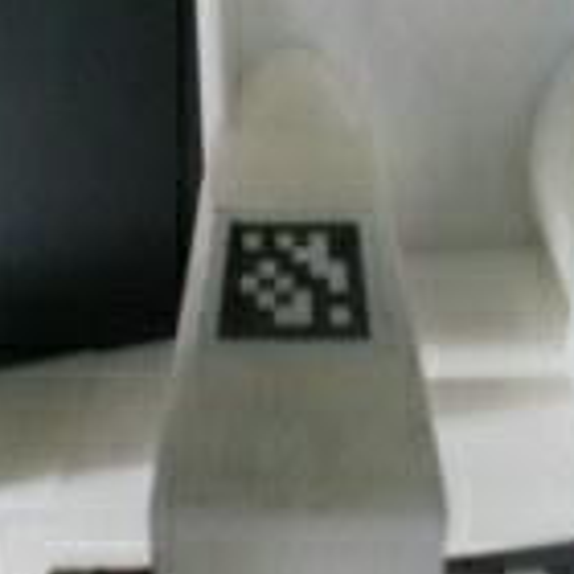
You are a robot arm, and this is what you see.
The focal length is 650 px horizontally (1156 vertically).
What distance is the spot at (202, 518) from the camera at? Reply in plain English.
2.6 inches or so.
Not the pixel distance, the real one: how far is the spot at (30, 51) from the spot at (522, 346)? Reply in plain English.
That's roughly 4.3 inches.
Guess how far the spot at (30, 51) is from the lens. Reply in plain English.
Depth: 5.7 inches.
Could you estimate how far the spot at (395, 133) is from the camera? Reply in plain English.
Approximately 5.9 inches.
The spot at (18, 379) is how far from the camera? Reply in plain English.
Roughly 6.3 inches from the viewpoint.
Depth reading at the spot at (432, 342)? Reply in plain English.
4.8 inches or so.
